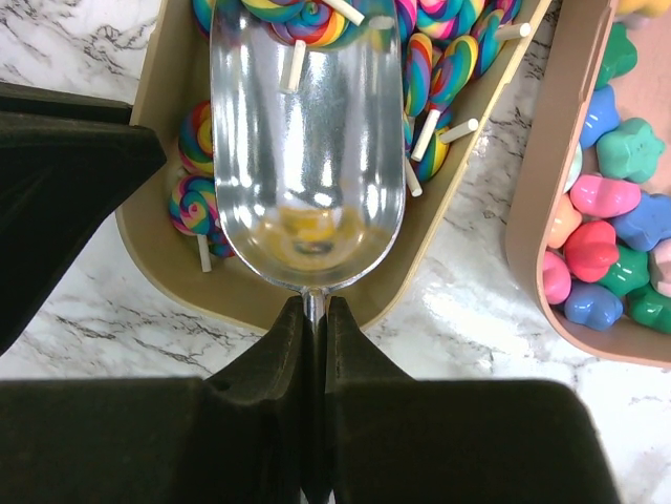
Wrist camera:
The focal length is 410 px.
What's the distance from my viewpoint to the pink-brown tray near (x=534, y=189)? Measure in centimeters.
14
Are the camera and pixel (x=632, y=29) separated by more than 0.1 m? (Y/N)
Y.
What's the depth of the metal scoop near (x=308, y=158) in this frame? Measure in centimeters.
13
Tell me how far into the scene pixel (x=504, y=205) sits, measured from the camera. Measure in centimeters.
17
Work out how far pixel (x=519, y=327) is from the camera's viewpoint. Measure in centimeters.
19
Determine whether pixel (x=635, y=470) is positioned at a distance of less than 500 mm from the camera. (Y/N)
Y.
